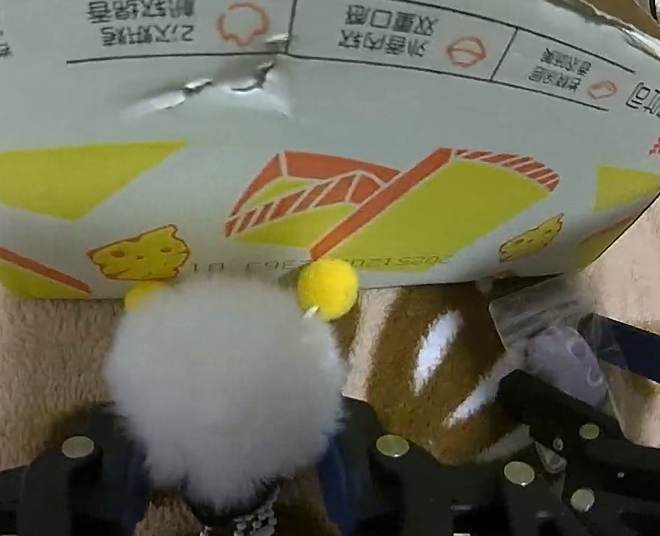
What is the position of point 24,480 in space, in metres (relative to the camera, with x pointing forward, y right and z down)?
(0.056, -0.052, 0.040)

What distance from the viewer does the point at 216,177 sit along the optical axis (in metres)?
0.084

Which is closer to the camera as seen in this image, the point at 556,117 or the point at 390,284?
the point at 556,117

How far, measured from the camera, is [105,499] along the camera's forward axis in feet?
0.204

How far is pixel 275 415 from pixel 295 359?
0.013 meters

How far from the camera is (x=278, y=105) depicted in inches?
2.81

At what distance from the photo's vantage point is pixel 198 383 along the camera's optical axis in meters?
0.078

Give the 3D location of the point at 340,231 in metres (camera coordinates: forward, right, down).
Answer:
(0.111, 0.003, -0.009)

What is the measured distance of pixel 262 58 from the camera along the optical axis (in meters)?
0.062

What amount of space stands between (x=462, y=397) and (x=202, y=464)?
0.336ft

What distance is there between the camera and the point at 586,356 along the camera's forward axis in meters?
0.143

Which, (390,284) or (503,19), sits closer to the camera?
(503,19)

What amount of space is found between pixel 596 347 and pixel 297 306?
0.416 feet

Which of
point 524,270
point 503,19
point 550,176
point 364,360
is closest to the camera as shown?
point 503,19

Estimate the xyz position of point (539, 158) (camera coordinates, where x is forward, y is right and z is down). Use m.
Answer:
(0.099, 0.055, -0.027)

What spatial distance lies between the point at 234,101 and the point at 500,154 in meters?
0.063

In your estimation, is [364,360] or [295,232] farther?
[364,360]

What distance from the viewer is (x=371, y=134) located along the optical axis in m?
0.082

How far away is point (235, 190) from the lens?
0.294ft

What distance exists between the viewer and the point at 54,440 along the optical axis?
10.3 cm

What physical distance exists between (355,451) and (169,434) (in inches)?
1.48

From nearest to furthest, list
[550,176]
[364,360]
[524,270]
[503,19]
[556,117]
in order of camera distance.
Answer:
[503,19]
[556,117]
[550,176]
[364,360]
[524,270]

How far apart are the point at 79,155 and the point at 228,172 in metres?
0.030
